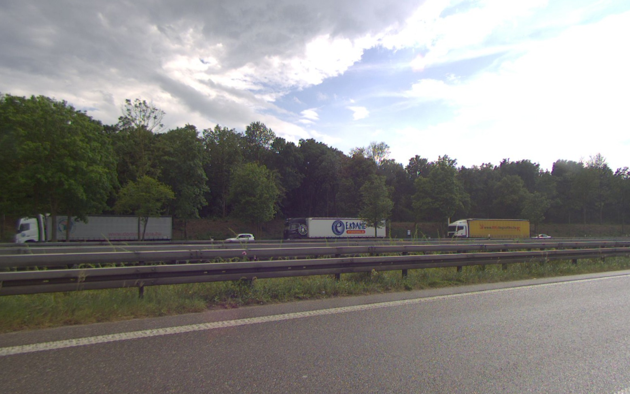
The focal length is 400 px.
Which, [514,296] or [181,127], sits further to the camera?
[181,127]

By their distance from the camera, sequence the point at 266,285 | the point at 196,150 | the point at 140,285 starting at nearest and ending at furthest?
the point at 140,285, the point at 266,285, the point at 196,150

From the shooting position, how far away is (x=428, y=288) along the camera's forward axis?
864 centimetres

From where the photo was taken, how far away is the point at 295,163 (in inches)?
3155

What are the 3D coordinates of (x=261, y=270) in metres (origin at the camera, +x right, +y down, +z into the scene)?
(-0.98, 1.30, 7.28)

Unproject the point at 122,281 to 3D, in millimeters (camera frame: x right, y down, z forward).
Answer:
(-2985, 1255, 6073)

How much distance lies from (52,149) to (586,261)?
1449 inches

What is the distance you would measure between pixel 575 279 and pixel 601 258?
5.23 m

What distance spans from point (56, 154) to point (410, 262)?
3848 centimetres

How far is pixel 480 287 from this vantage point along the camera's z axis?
955 cm

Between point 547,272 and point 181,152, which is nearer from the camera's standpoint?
point 547,272

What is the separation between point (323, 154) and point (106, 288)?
2807 inches

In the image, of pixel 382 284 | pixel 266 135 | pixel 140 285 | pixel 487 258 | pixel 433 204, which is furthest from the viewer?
pixel 266 135

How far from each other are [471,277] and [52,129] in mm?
33344

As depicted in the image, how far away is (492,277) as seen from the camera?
10241mm

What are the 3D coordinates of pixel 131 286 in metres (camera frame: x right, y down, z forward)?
(-3.24, 1.52, 6.90)

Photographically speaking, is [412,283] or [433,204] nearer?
[412,283]

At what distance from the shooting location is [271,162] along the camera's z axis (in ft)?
248

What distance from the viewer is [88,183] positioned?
32.9 meters

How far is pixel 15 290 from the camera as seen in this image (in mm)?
5310

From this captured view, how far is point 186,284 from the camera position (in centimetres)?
739

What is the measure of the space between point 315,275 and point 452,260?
3839mm

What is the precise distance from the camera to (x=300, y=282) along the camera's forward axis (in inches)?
328
